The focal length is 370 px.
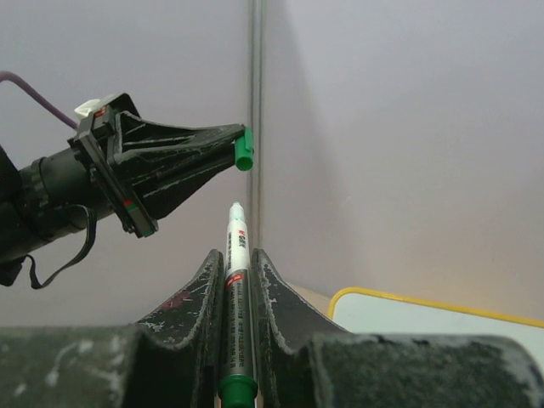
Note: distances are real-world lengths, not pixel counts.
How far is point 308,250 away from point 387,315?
0.54 metres

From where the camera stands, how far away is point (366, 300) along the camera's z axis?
0.40 m

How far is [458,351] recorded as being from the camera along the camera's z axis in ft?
0.12

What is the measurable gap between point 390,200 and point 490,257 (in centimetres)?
20.5

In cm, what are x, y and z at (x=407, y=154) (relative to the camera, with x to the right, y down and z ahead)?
(26.7, -9.8, 74.2)

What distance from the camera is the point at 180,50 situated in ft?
2.46

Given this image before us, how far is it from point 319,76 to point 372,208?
12.51 inches

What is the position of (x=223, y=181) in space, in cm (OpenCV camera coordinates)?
(-12.2, -5.6, 90.9)

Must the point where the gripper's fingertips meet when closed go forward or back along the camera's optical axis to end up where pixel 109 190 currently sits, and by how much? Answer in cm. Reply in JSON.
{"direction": "forward", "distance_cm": 8.1}

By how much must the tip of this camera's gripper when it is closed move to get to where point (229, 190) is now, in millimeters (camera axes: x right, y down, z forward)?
(-97, -55, 782)

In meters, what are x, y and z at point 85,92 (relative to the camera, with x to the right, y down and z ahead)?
(-0.322, -0.193, 0.614)

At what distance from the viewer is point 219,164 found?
0.24 m

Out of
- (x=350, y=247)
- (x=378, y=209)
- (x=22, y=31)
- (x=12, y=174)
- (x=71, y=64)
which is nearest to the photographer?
(x=12, y=174)

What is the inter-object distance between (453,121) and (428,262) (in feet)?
0.91

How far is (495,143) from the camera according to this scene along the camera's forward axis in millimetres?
649

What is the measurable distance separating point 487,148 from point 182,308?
27.69 inches

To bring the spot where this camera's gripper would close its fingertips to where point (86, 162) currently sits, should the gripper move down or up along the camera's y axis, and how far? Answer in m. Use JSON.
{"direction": "up", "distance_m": 0.048}

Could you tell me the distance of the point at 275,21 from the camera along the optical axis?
2.874 ft

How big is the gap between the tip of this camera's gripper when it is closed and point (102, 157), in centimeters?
13.3

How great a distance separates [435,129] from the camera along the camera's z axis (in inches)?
27.69

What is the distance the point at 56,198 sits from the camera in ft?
0.80

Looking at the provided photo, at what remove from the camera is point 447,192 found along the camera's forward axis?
710mm

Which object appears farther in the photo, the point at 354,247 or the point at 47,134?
the point at 354,247

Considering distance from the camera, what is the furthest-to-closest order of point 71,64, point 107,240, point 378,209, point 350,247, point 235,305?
point 350,247 → point 378,209 → point 107,240 → point 71,64 → point 235,305

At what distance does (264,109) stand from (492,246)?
1.919 ft

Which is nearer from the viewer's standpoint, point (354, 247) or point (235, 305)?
point (235, 305)

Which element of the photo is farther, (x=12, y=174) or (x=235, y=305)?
(x=12, y=174)
